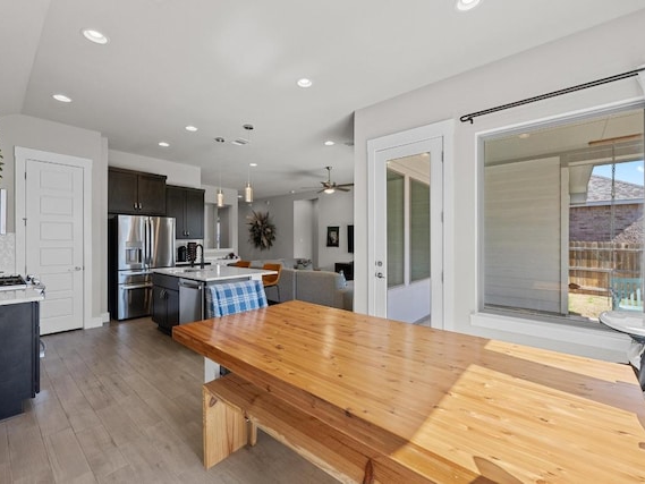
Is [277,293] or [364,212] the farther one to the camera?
[277,293]

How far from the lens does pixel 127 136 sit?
4.43 meters

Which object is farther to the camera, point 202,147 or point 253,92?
point 202,147

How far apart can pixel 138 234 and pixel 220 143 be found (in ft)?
6.51

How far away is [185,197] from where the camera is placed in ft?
20.1

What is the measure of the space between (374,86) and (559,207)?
1894 mm

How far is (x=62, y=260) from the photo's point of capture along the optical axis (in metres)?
4.09

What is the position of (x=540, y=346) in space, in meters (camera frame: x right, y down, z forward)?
(1.68, 0.80, 2.37)

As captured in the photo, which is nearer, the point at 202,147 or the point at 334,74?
the point at 334,74

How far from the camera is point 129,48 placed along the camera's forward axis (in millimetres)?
2358

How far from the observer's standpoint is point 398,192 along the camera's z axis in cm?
322

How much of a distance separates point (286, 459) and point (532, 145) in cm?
292

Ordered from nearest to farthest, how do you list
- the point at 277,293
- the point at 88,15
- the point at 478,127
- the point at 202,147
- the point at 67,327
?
the point at 88,15 < the point at 478,127 < the point at 67,327 < the point at 202,147 < the point at 277,293

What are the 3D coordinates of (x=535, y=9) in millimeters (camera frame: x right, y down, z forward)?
(1356, -1480, 1957)

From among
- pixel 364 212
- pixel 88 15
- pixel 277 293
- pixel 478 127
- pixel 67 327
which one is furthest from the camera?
pixel 277 293

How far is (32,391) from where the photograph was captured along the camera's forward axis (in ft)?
7.55

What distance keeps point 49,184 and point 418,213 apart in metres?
4.66

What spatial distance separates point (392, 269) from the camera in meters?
3.23

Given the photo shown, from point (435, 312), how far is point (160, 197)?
4.92 m

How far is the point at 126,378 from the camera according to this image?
282cm

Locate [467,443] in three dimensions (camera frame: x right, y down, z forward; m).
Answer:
(0.37, 0.52, 0.79)

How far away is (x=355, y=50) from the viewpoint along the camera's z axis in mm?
2381

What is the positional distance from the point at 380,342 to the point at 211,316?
1218 mm
